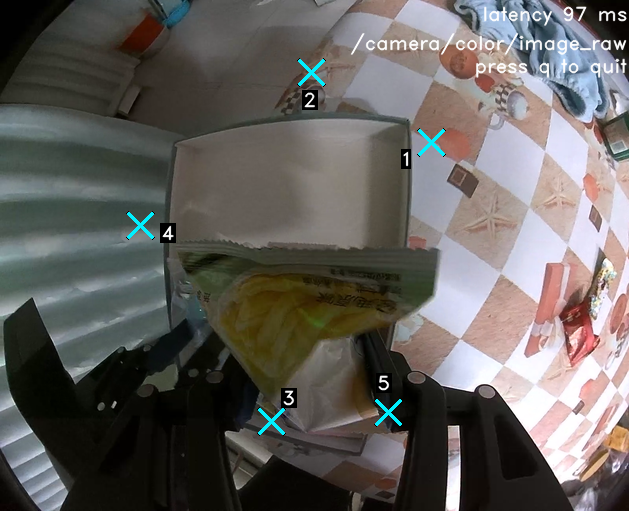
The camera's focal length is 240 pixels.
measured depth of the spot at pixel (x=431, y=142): 14.3 centimeters
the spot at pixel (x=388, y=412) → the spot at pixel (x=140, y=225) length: 55.5 centimeters
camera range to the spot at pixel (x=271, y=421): 19.6 centimeters
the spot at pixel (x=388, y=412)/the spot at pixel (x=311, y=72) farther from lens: the spot at pixel (x=311, y=72)
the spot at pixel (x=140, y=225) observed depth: 41.9 centimeters
